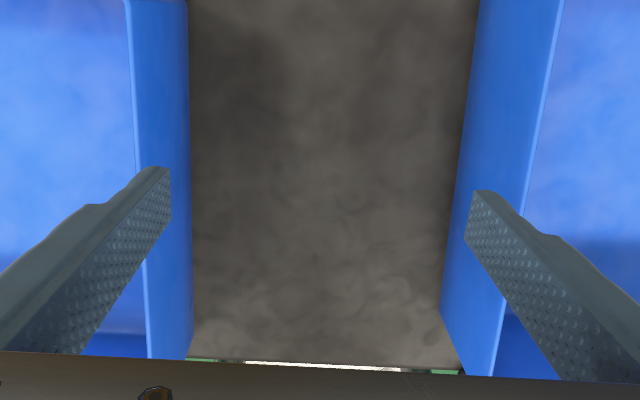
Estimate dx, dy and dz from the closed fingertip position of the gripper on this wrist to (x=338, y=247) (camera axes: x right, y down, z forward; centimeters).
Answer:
(1.8, 4.6, 27.3)

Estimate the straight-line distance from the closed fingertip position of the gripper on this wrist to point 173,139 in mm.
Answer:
208

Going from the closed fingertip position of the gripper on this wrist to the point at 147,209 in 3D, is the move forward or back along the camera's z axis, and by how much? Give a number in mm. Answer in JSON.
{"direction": "back", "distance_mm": 36}

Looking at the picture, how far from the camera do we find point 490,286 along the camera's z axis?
0.365 meters

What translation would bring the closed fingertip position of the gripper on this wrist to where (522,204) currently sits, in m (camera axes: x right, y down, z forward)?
(0.133, 0.001, 0.108)

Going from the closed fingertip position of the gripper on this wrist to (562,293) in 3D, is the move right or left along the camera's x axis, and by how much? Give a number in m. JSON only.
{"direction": "right", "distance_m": 0.066}

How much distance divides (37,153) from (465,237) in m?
0.394

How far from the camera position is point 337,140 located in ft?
1.446

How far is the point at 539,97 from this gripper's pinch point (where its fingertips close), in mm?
170

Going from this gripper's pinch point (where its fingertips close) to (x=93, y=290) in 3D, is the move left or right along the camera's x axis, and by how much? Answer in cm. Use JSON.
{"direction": "left", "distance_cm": 6.3}

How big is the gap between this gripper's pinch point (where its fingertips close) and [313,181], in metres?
0.247

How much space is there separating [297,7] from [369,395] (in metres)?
0.378

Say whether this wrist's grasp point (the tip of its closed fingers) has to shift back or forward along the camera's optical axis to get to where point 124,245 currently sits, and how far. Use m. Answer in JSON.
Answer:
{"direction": "back", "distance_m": 0.056}

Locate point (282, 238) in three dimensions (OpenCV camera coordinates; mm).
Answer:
(-37, 38, 476)

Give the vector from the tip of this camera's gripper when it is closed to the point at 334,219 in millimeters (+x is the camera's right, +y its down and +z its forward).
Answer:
(13, 17, 262)

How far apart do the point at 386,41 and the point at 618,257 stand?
0.324 m

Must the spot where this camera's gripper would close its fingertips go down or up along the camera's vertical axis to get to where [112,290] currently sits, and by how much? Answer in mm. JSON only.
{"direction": "down", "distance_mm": 25}

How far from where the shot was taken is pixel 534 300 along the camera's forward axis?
0.148m

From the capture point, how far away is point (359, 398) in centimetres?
7.2

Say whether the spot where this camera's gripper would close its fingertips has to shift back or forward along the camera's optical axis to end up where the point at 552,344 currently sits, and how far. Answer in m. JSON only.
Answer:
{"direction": "back", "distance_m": 0.072}
